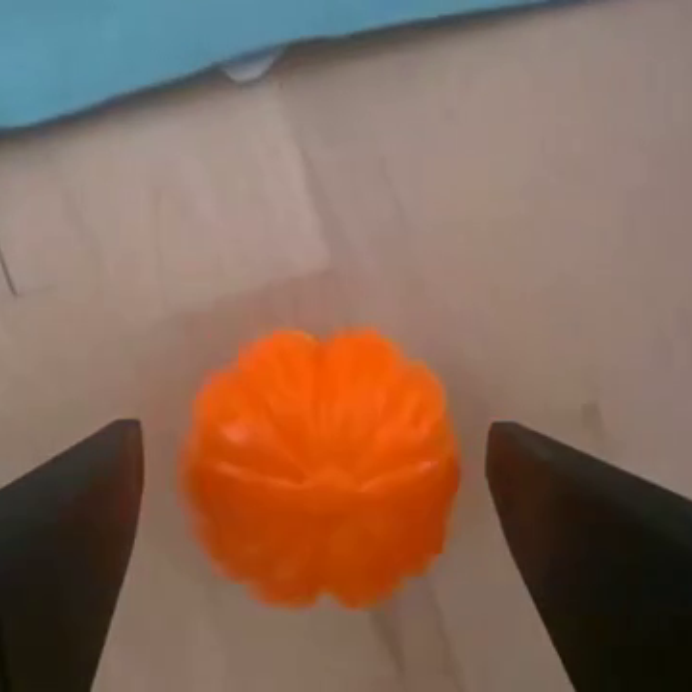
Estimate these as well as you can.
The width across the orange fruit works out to 4.7cm.
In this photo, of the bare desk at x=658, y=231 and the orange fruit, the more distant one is the bare desk.
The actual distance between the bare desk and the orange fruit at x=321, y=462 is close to 9.5cm.
